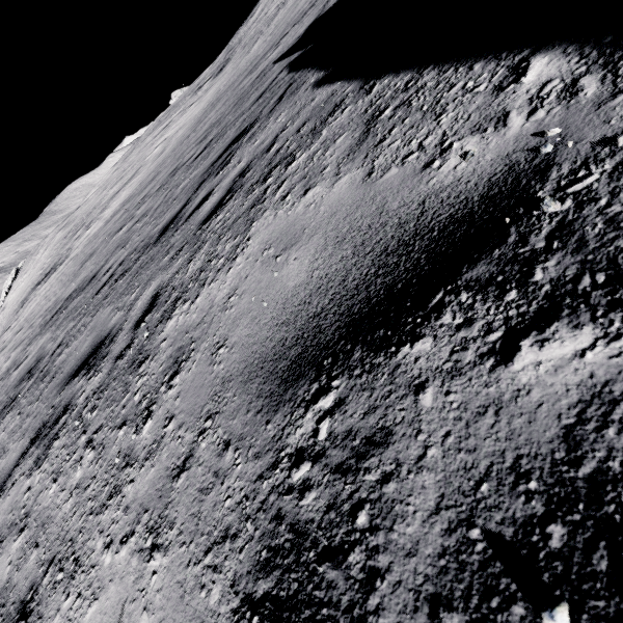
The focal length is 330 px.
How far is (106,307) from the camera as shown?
489cm

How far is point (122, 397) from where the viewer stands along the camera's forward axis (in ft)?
7.87

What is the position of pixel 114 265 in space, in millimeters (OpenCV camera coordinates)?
(-4159, -977, 7076)

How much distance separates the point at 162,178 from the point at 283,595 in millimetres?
12228

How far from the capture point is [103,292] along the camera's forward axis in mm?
6004

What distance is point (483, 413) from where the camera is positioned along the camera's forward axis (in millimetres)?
726

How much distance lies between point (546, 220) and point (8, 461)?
5543mm

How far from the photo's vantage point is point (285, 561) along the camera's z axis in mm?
869

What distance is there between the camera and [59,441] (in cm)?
290

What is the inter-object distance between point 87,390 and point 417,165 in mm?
3380

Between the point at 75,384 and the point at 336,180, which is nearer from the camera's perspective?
the point at 336,180

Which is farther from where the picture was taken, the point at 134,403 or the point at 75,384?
the point at 75,384

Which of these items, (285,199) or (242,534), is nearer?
(242,534)

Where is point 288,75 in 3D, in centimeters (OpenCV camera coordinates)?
(-45, -453, 637)

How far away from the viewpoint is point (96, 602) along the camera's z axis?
4.40 ft

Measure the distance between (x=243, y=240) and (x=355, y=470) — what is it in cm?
186

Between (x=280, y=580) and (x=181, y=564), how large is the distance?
0.48 meters

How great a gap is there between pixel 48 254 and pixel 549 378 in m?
30.7

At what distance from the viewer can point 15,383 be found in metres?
7.21

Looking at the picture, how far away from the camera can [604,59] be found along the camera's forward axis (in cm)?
100

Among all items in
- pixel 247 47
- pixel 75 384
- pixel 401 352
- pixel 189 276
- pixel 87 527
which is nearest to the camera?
pixel 401 352

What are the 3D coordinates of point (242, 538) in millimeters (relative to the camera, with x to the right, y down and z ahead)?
(-208, 683, 1004)

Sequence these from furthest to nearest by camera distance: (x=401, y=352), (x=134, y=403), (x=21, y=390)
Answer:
(x=21, y=390) > (x=134, y=403) > (x=401, y=352)
